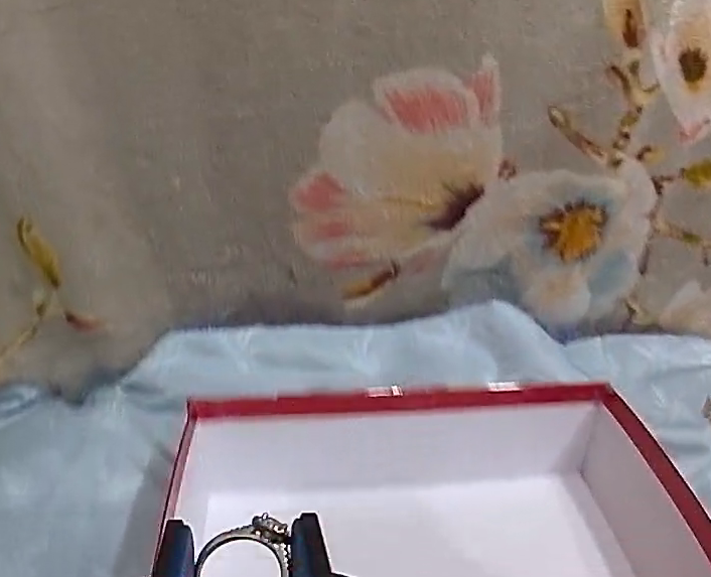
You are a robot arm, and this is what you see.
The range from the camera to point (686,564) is 33.1 centimeters.
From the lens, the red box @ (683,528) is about 34.0 centimeters away.
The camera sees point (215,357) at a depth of 53.2 centimeters.
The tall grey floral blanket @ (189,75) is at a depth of 42.9 centimeters.
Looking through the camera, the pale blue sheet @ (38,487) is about 42.0 centimeters away.
